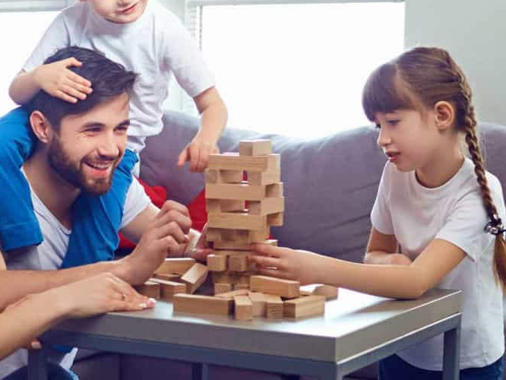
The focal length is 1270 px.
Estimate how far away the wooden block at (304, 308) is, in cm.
202.3
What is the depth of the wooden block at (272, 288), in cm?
202.9
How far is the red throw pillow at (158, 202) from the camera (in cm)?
395.9
